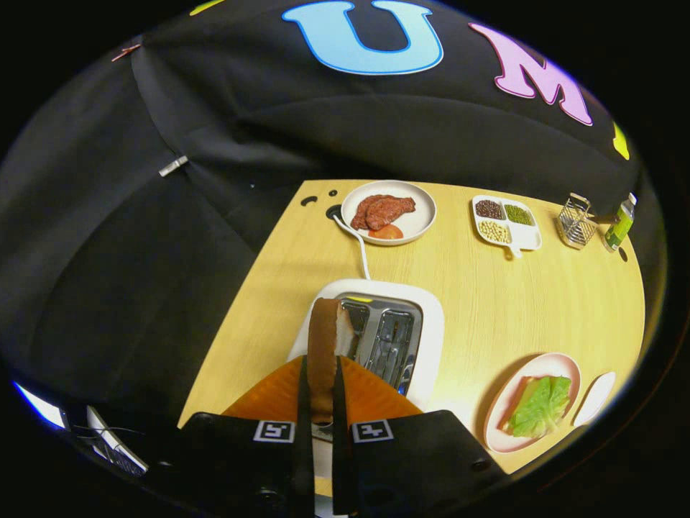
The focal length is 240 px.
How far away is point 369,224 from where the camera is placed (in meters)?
0.48

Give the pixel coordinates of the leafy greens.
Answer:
(539, 406)

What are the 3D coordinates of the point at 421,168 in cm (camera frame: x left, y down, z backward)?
(-20.9, -27.7, -56.9)

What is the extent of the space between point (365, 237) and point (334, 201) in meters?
0.19

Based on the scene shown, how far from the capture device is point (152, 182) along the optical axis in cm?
48.5

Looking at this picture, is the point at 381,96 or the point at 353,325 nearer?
the point at 353,325

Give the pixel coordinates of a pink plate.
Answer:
(502, 439)

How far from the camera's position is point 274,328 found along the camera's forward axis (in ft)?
1.24

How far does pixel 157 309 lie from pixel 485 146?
103.5 centimetres

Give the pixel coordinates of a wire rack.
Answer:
[576,221]

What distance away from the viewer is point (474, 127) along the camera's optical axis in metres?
0.41

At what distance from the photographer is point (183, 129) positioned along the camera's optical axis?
0.48 metres

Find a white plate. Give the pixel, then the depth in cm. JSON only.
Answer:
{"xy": [420, 220], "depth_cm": 48.1}

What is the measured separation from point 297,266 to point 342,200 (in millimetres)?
239

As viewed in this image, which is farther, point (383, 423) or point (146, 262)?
point (146, 262)

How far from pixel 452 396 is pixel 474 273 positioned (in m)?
0.24

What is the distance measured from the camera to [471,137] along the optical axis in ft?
1.44

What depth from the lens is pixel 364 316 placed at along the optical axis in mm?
195

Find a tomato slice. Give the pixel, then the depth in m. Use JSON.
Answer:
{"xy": [387, 232], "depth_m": 0.466}

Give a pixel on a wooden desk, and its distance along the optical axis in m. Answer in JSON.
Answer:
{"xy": [505, 302], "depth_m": 0.327}

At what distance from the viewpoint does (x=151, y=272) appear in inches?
20.16

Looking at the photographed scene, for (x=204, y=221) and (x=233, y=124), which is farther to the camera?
(x=204, y=221)

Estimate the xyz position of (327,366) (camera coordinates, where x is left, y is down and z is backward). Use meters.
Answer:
(0.009, 0.067, -0.116)
